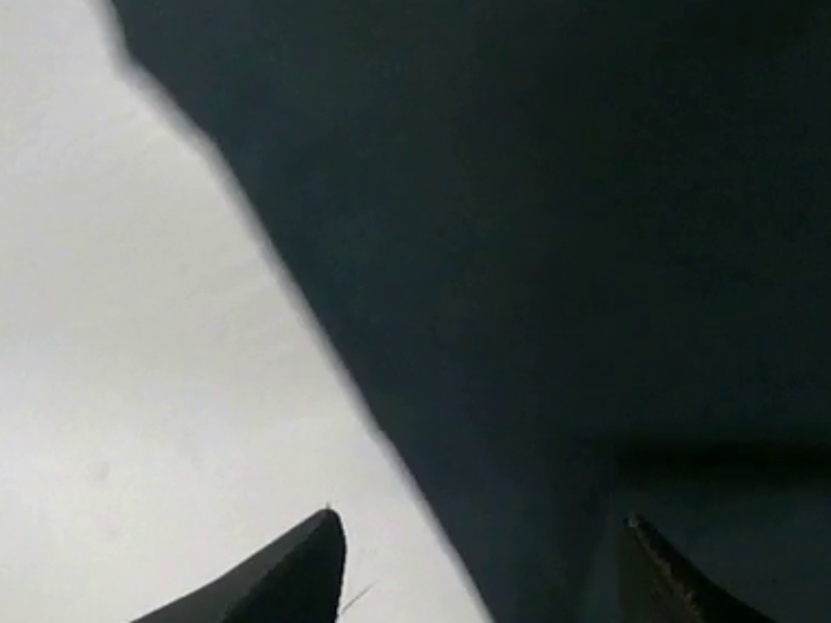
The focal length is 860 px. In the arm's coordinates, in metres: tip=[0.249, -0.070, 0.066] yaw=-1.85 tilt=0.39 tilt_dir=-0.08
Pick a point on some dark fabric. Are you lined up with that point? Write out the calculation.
Dark fabric: pixel (637, 191)
Where the gripper would land: (506, 382)
Gap right in the image ≈ 0.027 m
Gap up in the image ≈ 0.045 m
Image right, in the arm's axes = (cos(yaw), sin(yaw)) = (cos(-1.85), sin(-1.85)) = (-0.276, -0.961)
Image up, in the arm's axes = (-sin(yaw), cos(yaw)) = (0.961, -0.276)
Move = gap right × image right + gap up × image up = 0.027 × (-0.276, -0.961) + 0.045 × (0.961, -0.276) = (0.036, -0.038) m
New position = tip + move = (0.249, -0.070) + (0.036, -0.038) = (0.285, -0.108) m
Distance to move = √(0.036² + (-0.038)²) = 0.052 m
Lined up (within 0.02 m)? 0.052 ≥ 0.02, so no
